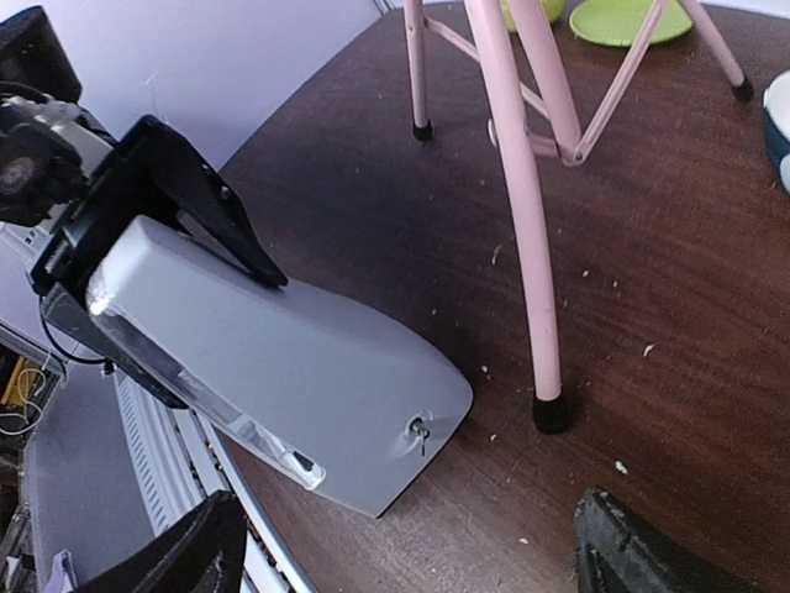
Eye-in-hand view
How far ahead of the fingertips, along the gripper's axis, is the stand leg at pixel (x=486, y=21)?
approximately 0.099 m
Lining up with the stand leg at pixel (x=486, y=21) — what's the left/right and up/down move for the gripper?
right 0.030 m, up 0.127 m
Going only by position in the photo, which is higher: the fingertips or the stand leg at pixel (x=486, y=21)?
the stand leg at pixel (x=486, y=21)
